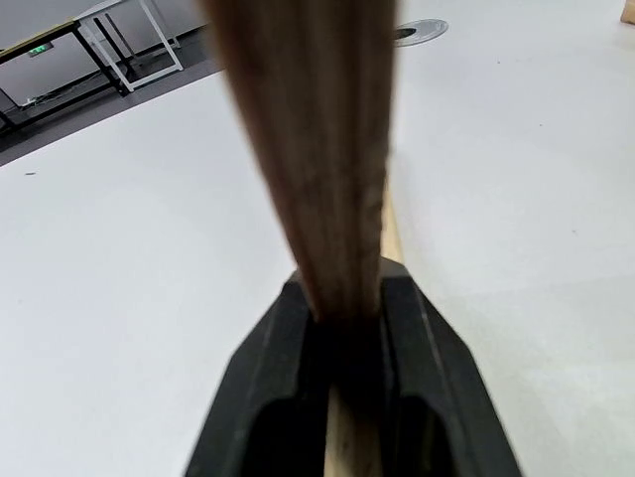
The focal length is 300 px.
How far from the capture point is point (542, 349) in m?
0.098

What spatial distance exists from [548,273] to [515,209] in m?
0.037

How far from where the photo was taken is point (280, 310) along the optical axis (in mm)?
64

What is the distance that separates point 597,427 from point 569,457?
0.012 m

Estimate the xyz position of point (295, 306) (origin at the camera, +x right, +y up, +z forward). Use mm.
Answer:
(-9, -11, 64)

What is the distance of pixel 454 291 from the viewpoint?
118 mm

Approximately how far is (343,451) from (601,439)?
72 millimetres

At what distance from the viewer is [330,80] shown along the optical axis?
0.122 feet

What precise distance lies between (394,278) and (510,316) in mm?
63

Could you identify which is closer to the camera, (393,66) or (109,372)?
(393,66)

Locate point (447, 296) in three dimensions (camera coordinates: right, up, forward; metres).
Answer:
(0.044, -0.017, 0.118)

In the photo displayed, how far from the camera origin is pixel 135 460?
4.30 inches

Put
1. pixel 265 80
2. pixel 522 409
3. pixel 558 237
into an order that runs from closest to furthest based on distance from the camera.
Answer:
pixel 265 80 → pixel 522 409 → pixel 558 237

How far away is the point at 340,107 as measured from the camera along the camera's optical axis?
3.9 centimetres

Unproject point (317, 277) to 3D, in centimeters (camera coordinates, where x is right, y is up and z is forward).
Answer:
(-0.3, -0.5, 5.7)

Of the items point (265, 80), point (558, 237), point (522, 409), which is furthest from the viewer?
point (558, 237)

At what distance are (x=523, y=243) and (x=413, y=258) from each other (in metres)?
0.045

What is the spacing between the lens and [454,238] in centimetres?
13.5

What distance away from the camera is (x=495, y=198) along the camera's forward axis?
0.145 meters

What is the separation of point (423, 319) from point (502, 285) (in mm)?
71

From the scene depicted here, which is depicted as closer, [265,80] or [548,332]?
[265,80]

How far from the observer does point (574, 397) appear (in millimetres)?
89
